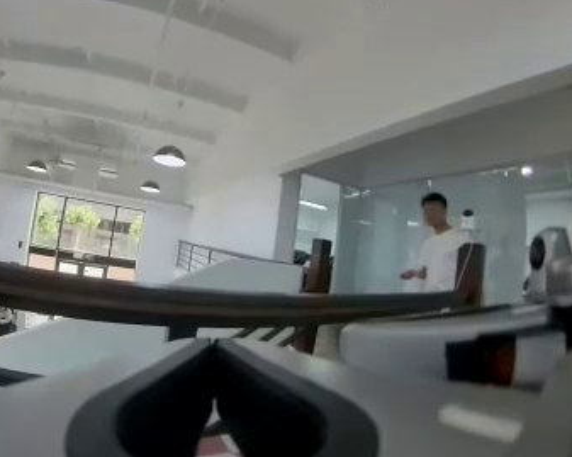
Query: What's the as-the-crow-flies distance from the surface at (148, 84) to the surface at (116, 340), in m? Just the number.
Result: 3.577
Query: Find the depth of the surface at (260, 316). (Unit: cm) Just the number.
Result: 55.3
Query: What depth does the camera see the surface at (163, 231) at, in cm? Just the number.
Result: 463.1
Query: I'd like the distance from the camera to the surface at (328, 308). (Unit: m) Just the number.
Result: 0.675
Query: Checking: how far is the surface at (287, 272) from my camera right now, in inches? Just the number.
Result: 95.1
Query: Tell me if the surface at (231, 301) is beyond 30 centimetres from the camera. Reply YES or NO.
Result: YES
